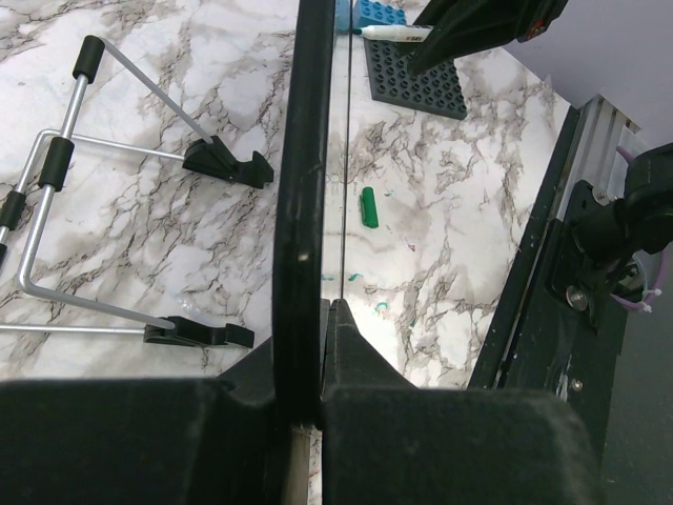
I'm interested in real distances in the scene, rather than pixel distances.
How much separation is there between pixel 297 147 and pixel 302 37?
0.024 metres

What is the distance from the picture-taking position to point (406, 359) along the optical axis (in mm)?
362

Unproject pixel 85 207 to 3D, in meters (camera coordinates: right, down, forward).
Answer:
(-0.192, -0.038, 0.308)

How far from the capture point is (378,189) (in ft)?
1.387

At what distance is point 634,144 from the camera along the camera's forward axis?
0.654 m

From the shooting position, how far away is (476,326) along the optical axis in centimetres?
40.4

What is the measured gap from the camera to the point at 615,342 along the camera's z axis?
0.465 m

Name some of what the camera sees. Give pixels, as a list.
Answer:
- wire stand (56, 164)

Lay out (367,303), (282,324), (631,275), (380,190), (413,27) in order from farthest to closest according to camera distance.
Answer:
(631,275) > (380,190) > (367,303) > (413,27) > (282,324)

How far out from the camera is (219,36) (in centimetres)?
42.1

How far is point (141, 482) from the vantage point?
0.098 ft

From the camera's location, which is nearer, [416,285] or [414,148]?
[416,285]

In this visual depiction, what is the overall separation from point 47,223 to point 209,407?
12.98 inches

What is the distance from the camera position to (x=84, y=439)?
32 mm

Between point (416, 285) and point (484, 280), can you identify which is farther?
point (484, 280)

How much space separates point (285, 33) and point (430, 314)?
1.132ft

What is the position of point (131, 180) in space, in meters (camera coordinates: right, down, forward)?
(-0.167, -0.062, 0.330)

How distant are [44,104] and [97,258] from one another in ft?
0.458
